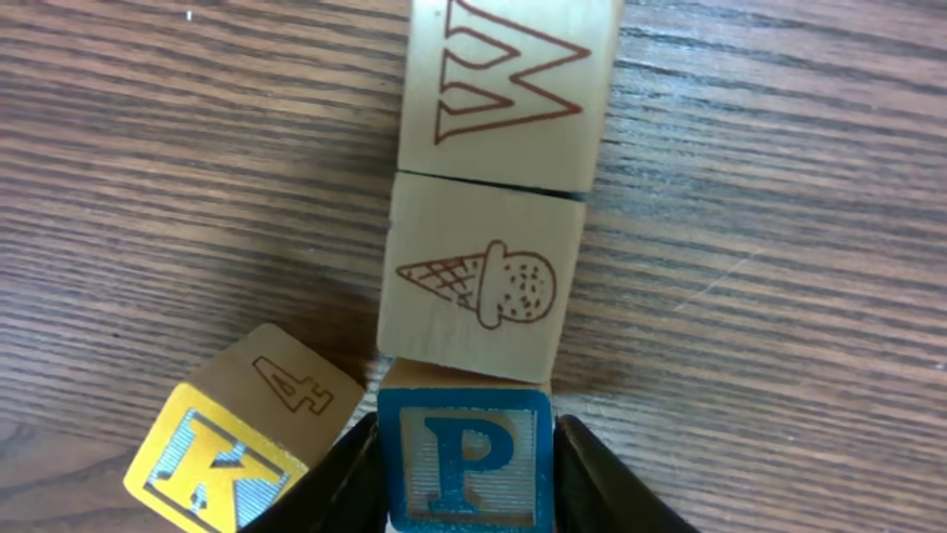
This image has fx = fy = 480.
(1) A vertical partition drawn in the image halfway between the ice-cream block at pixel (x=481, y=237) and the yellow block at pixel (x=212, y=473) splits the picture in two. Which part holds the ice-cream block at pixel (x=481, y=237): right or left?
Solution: right
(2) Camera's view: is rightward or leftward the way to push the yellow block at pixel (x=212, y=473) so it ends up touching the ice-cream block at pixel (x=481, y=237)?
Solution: rightward
